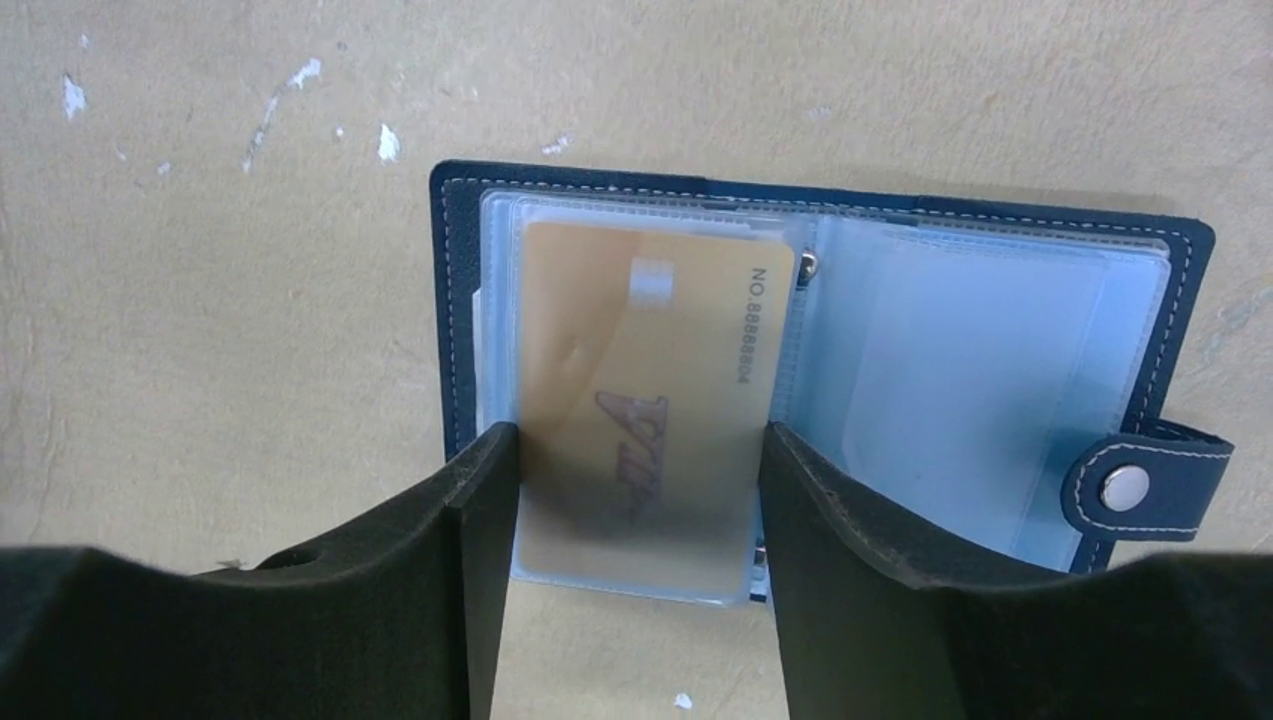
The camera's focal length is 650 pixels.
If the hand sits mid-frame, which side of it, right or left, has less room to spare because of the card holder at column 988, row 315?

right

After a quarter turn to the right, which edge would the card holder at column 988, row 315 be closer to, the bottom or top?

bottom

